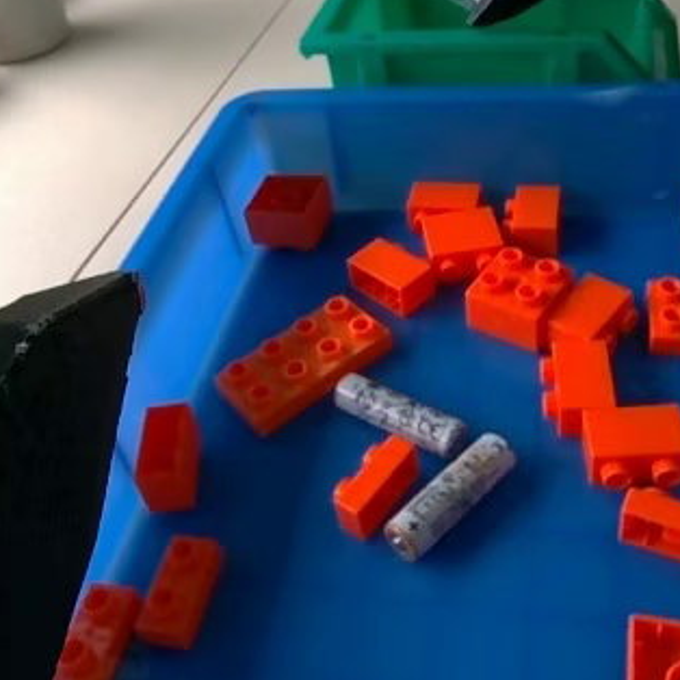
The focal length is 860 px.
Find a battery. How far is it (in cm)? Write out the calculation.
Location: (466, 481)
Endpoints: (394, 550), (506, 441)
Size in pixels = √((506 − 394)² + (550 − 441)²) = 156 px
Real size ≈ 4.7 cm
Distance from the camera = focal length × real size / size in pixels = 860 × 4.7 / 156 = 25.9 cm
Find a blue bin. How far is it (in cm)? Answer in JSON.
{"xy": [341, 646], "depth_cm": 23.4}
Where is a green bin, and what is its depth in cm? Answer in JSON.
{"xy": [364, 11], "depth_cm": 44.5}
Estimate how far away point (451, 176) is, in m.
0.37
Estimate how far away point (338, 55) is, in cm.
37.9
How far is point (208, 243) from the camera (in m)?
0.33
